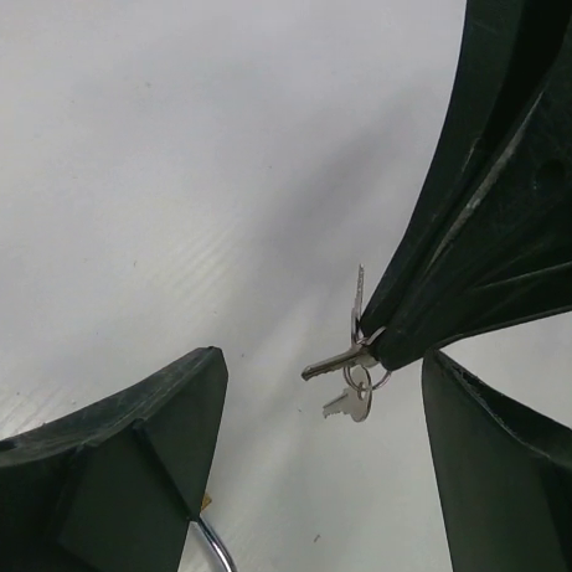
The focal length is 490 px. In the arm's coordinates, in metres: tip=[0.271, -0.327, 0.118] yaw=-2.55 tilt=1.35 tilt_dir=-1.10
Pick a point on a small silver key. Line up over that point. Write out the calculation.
Small silver key: at (354, 402)
Where the gripper would land: (223, 416)
Error right in the image: about 0.023 m
Error up in the image: about -0.008 m (measured parallel to the ground, though from here the point appears above the landing spot)
Image right, in the arm's axes = (cos(yaw), sin(yaw)) = (cos(-2.55), sin(-2.55)) = (-0.830, -0.558)
Image up, in the arm's axes = (-sin(yaw), cos(yaw)) = (0.558, -0.830)
Move = error right * image right + error up * image up = 0.023 * (-0.830, -0.558) + (-0.008) * (0.558, -0.830) = (-0.024, -0.006) m
Goal = tip + move = (0.271, -0.327) + (-0.024, -0.006) = (0.247, -0.333) m
Length of the move = sqrt((-0.024)^2 + (-0.006)^2) = 0.025 m
Lined up to begin with (within 0.02 m)? 0.025 >= 0.02, so no
